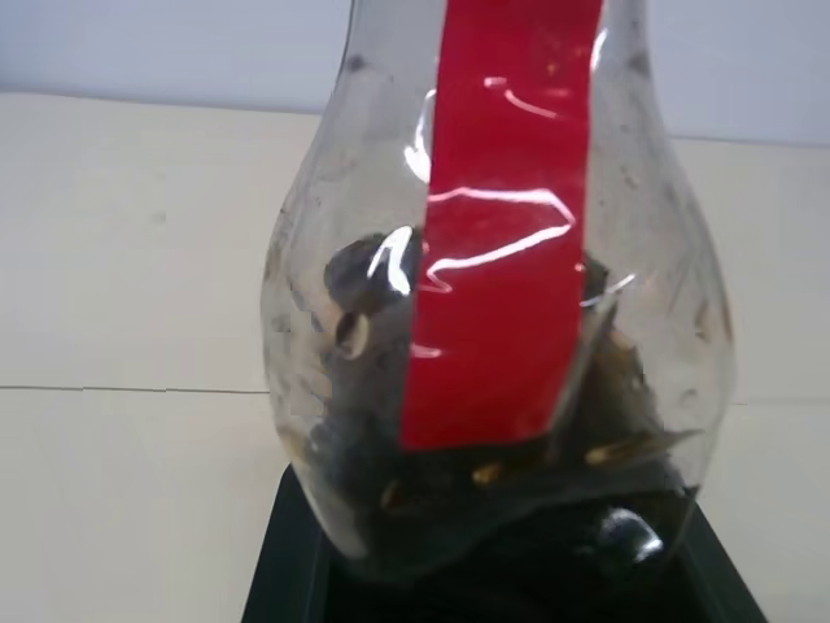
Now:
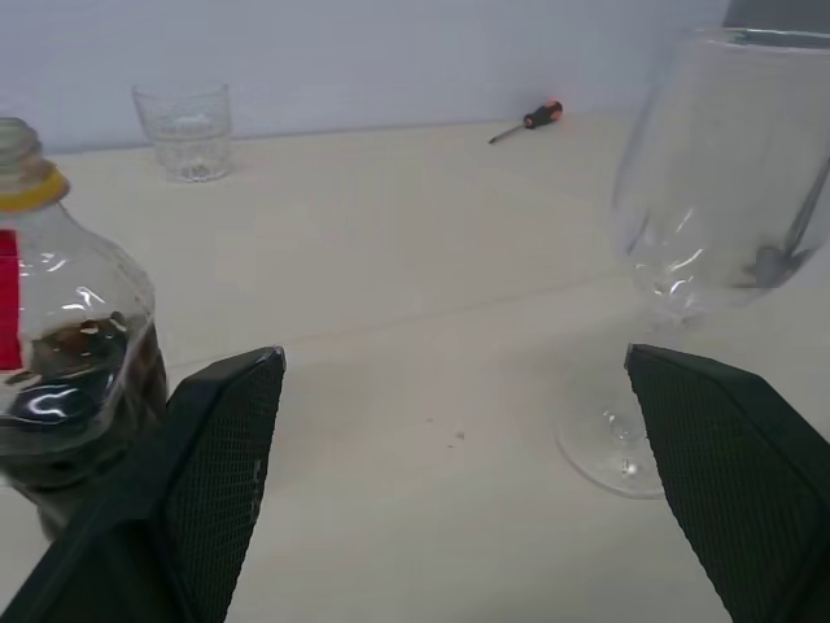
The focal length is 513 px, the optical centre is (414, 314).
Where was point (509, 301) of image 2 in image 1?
out of view
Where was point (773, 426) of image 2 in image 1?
on the gripper
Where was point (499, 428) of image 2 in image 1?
out of view
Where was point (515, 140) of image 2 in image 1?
out of view
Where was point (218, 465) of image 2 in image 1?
on the gripper
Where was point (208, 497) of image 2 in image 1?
on the gripper
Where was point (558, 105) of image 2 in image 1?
out of view
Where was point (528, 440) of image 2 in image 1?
out of view
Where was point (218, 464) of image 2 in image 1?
on the gripper
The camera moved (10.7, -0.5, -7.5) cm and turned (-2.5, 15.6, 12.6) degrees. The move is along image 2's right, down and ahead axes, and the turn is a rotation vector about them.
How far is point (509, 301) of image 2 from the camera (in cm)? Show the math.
Match in image 1: out of view, so can't triangulate
Estimated depth ~ 37.0 cm
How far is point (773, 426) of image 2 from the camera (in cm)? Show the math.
Match in image 1: it moves with the camera, so can't triangulate
Estimated depth ~ 6.7 cm
